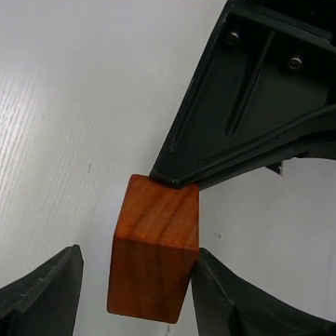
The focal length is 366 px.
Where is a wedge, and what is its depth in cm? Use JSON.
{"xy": [156, 234], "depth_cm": 13.1}
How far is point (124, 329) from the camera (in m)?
0.401
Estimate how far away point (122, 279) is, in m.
0.139
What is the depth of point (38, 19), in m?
0.418
